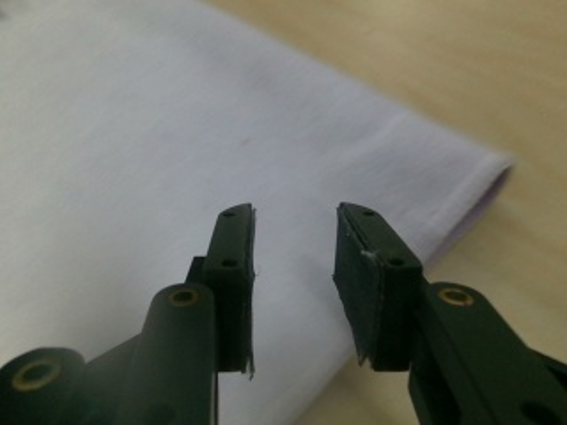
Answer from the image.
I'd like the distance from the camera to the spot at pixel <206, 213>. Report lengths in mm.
~175 millimetres.
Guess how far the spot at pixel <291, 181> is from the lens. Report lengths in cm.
~17.4 centimetres.
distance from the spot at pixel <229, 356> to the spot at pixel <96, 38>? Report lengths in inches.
~10.3 inches.
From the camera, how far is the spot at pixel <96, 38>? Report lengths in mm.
~256 millimetres.
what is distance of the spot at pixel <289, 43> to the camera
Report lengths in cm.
~21.6 centimetres.
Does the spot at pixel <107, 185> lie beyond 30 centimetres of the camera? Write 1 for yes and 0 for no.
0
